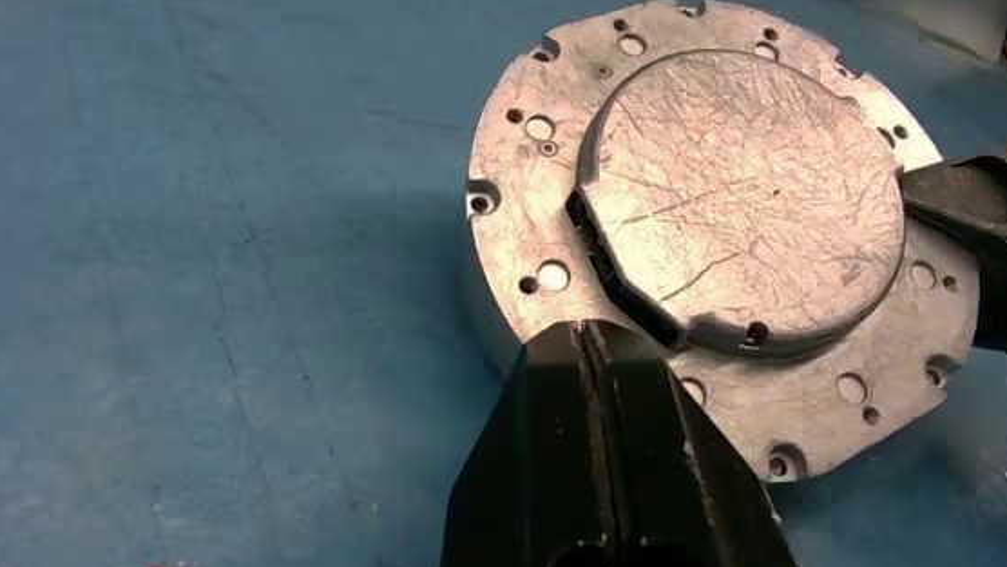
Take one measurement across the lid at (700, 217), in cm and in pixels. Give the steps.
Actual size ≈ 9.1 cm
Opposite edges: (478, 125), (973, 331)
Size in the image = √((973 - 478)² + (331 - 125)²) = 536 px
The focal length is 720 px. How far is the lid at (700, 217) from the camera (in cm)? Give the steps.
Depth = focal length × actual size / size in the image = 720 × 9.1 / 536 = 12.2 cm
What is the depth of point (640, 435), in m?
0.071
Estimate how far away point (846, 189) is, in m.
0.119
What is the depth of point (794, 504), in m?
0.133
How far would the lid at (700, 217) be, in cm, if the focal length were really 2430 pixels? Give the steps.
Depth = focal length × actual size / size in the image = 2430 × 9.1 / 536 = 41.3 cm
